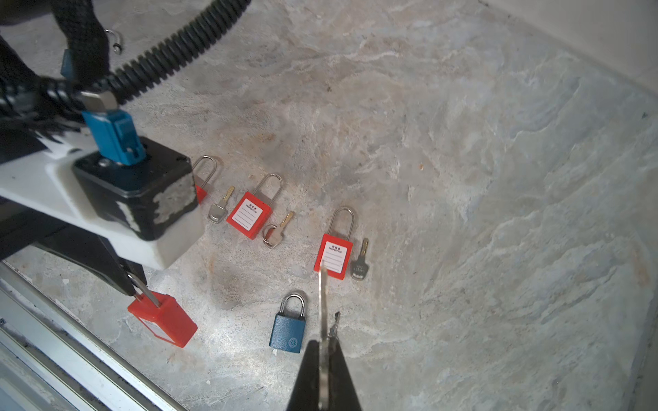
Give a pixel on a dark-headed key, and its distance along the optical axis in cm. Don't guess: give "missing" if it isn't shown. <359, 266>, 30 centimeters
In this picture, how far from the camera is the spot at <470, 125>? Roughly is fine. 35 centimeters.
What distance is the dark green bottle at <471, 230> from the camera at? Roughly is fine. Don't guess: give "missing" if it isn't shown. missing
